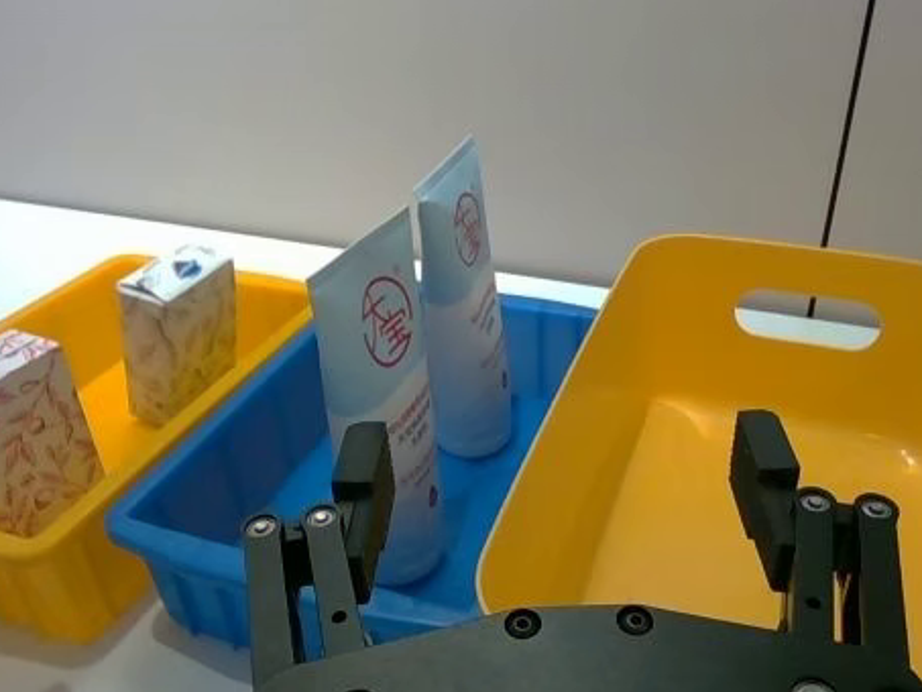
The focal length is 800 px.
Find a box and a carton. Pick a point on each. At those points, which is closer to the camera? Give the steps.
Box: at (5, 436), depth ≈ 35.5 cm
Carton: at (178, 332), depth ≈ 44.6 cm
Depths: 35.5 < 44.6
Closer to the camera: box
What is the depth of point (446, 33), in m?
0.591
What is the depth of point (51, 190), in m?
0.775
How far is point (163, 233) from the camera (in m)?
0.735
